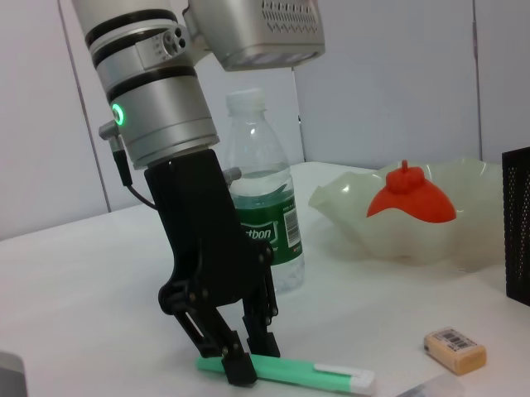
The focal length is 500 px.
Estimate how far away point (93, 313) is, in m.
0.462
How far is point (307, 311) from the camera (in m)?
0.401
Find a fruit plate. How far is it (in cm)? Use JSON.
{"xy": [391, 235], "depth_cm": 44.2}
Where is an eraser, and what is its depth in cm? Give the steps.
Pixel: (445, 345)
Edges: (446, 366), (464, 335)
Apparent size = √((464 - 446)² + (366 - 335)²) = 36 px
Physical size ≈ 2.3 cm
Distance = focal length · physical size / apparent size = 500 · 2.3 / 36 = 31.9 cm
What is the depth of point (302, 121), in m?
1.019
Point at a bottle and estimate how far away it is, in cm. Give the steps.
Pixel: (262, 193)
Edges: (245, 91), (279, 292)
Apparent size = √((279 - 245)² + (292 - 91)²) = 204 px
Physical size ≈ 17.4 cm
Distance = focal length · physical size / apparent size = 500 · 17.4 / 204 = 42.6 cm
